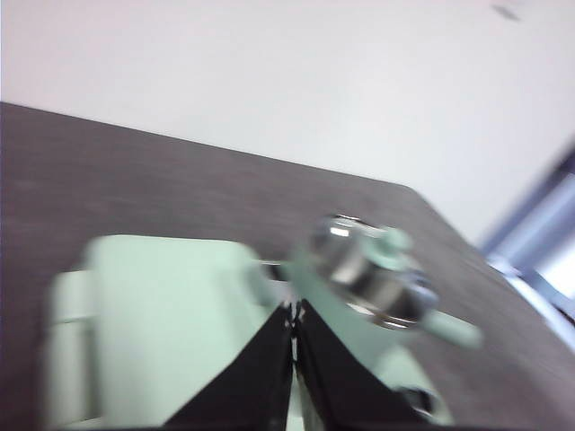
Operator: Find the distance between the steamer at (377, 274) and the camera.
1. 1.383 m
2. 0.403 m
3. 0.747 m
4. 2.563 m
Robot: 2
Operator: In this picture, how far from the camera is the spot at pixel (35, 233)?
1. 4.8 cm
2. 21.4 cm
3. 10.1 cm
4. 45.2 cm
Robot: 4
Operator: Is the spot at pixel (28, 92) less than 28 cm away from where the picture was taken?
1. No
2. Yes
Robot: 1
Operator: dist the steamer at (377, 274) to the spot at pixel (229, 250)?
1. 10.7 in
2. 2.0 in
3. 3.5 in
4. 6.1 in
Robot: 4
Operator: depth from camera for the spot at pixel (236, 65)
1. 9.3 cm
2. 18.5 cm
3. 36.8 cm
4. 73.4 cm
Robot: 4
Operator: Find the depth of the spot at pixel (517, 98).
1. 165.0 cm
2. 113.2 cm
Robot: 2
